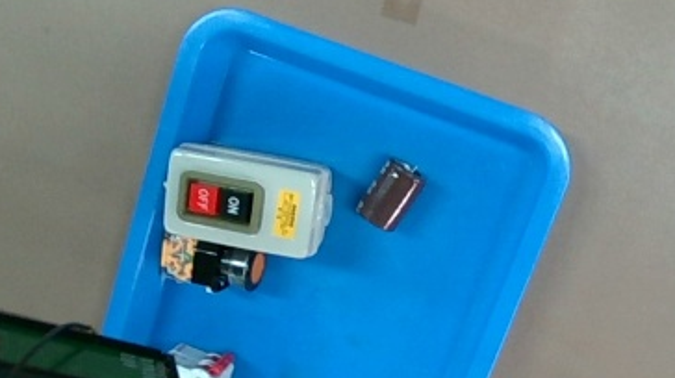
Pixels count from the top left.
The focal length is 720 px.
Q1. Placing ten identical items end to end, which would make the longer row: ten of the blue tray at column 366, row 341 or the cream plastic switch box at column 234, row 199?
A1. the blue tray

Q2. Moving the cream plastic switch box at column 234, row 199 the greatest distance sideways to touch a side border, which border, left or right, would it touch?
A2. right

